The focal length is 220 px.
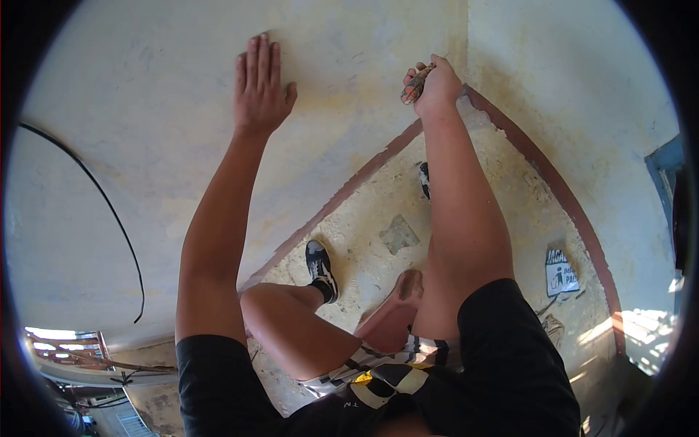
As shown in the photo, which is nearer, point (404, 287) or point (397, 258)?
point (404, 287)

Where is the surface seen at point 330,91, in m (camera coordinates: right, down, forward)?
(-0.038, -0.248, 0.384)

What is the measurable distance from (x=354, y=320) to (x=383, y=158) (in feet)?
1.998

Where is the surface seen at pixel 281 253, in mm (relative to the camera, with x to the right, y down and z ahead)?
(-275, 138, 864)

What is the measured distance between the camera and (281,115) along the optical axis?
12.40 inches

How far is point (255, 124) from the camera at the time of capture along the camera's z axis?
0.288m

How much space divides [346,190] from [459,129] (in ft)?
1.874

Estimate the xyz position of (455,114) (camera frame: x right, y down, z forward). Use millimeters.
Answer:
(132, -131, 235)

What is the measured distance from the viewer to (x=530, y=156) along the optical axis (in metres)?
0.586

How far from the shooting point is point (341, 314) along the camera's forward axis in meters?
0.818

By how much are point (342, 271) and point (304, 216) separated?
0.260 m

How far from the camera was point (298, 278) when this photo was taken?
0.902m

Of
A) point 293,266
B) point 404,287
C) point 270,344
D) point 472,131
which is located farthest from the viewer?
point 293,266

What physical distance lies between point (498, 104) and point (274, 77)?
69.2 cm

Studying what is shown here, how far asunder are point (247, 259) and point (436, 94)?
0.725m

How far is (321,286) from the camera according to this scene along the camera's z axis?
0.757 m

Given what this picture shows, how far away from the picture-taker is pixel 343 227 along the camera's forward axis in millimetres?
849

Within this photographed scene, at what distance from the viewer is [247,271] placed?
30.46 inches

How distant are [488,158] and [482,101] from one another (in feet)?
0.702

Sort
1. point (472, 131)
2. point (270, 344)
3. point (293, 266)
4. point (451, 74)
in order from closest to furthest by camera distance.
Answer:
point (451, 74)
point (270, 344)
point (472, 131)
point (293, 266)

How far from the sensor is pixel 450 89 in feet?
0.758

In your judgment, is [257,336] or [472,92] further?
[472,92]

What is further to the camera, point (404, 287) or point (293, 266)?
point (293, 266)
